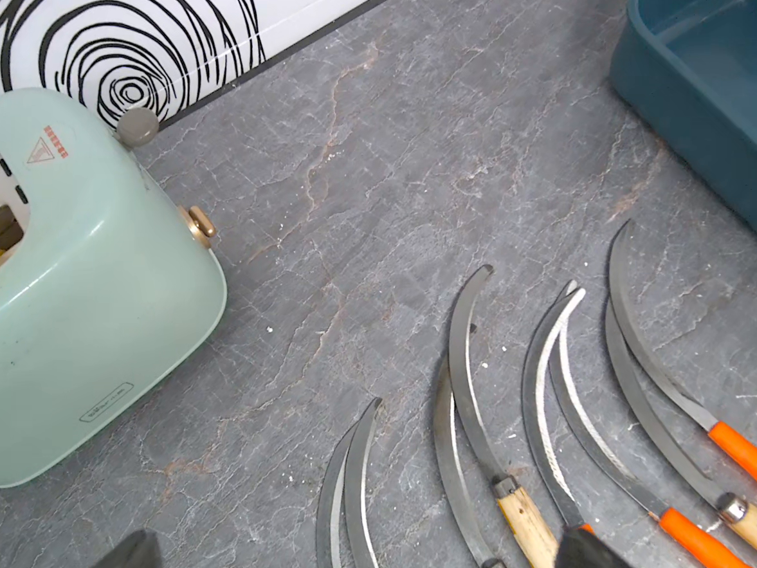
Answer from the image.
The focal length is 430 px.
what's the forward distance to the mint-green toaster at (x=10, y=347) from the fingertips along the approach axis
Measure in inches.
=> 4.8
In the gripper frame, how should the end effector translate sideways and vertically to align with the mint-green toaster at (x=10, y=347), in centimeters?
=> 17.5 to the left; 3.0 down
